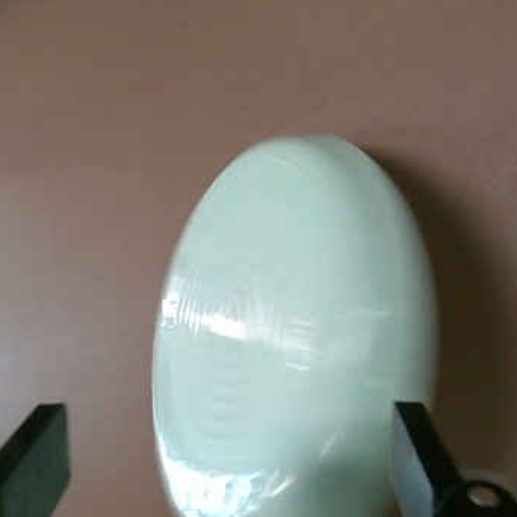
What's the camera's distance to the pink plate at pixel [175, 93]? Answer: The camera can't see the pink plate from here.
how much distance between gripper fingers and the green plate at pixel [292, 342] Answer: around 8.0 cm
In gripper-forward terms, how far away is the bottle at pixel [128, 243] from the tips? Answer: This image doesn't seem to have a bottle in it.
